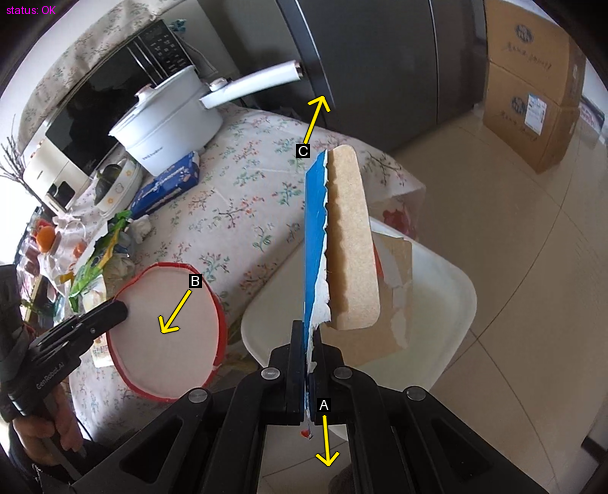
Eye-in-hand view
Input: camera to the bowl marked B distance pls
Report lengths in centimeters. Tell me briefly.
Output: The bowl marked B is at a depth of 16 centimetres.
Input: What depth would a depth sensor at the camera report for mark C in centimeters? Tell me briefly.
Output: In camera coordinates, mark C has a depth of 42 centimetres.
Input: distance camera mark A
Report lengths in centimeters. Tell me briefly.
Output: Looking through the camera, mark A is about 38 centimetres away.
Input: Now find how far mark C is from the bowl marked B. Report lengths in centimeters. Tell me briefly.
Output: The estimated distance from mark C to the bowl marked B is 53 centimetres.
